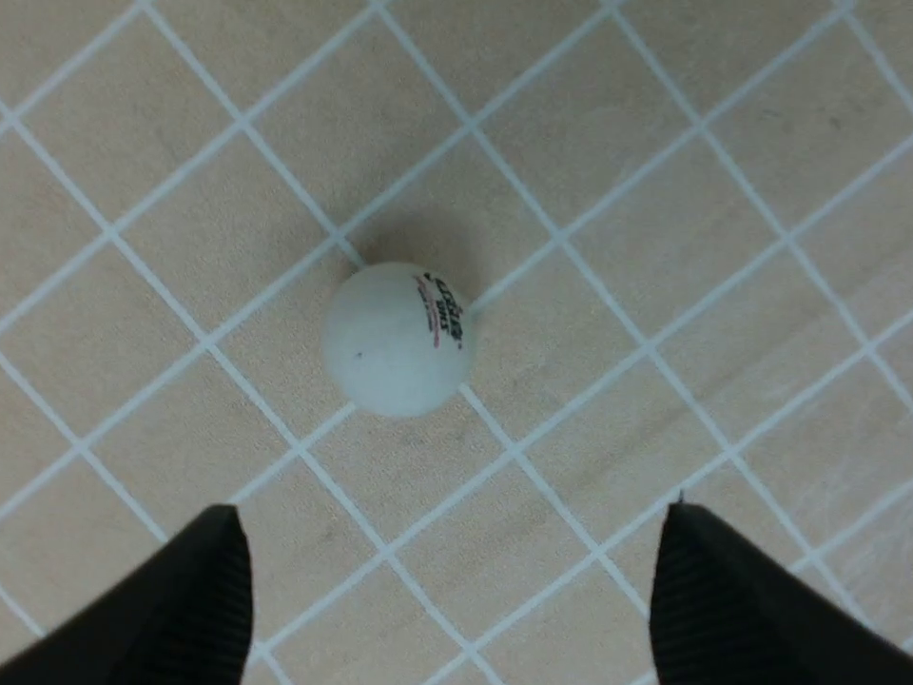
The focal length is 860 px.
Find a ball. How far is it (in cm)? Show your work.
Pixel: (397, 329)
Edge pixels: (342, 286), (453, 393)
Size in pixels = √((453 − 342)² + (393 − 286)²) = 154 px
Actual size ≈ 3.8 cm
Distance = focal length × actual size ÷ size in pixels = 860 × 3.8 ÷ 154 = 21.2 cm
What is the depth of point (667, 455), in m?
0.247
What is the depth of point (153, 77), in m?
0.232
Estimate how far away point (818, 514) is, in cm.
25.0
